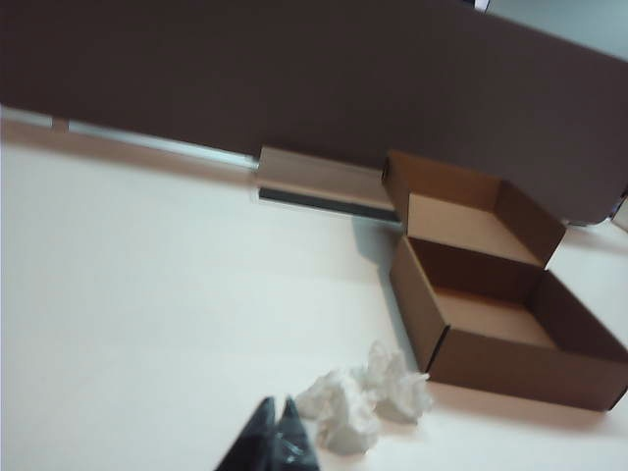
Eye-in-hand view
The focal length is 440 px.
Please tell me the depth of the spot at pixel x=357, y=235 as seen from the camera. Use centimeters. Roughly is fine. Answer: 67 cm
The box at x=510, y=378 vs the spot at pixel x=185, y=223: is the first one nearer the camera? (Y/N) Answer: Y
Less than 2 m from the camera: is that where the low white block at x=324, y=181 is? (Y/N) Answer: Y
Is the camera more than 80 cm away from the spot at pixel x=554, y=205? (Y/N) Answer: Y
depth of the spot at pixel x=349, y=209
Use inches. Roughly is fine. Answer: 30 in
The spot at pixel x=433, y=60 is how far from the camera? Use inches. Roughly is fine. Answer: 29 in
